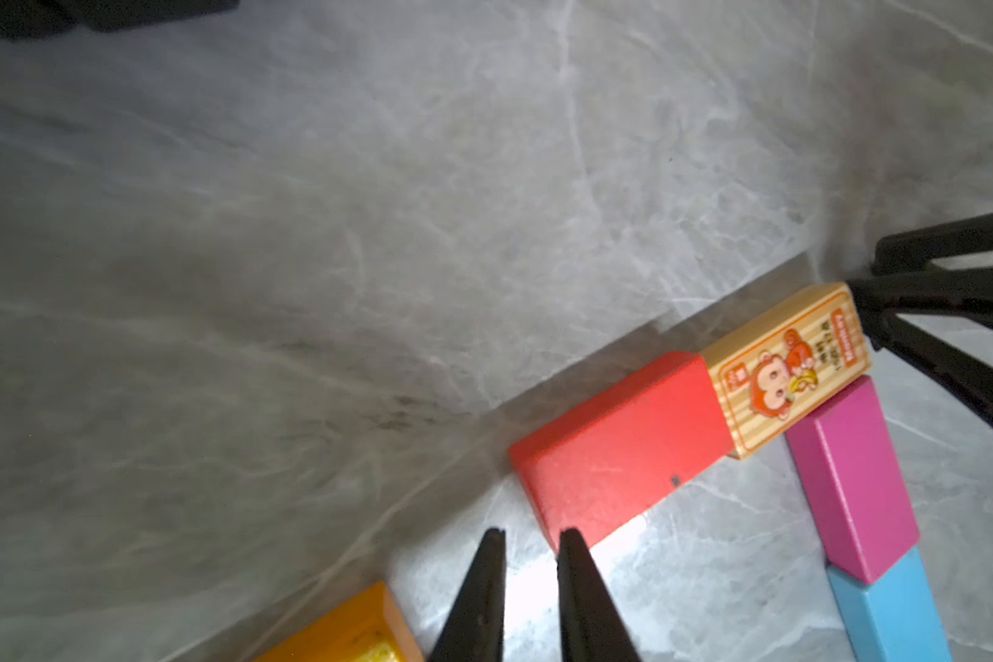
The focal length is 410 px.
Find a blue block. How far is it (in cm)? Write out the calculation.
Location: (891, 621)
Opposite edges: (850, 641), (938, 614)
Span in the image = sqrt((938 - 850)**2 + (641 - 614)**2) = 92 px
True span ~ 3.2 cm
Distance = focal length * true span / span in the image = 410 * 3.2 / 92 = 14.3 cm
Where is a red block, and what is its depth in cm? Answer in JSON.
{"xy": [619, 450], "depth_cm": 11.2}
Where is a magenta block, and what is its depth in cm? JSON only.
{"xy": [852, 475], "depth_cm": 13.5}
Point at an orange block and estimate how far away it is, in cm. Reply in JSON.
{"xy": [332, 646], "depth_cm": 9.3}
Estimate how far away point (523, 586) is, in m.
0.119
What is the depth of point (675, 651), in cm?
13.4
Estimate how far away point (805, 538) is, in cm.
14.9
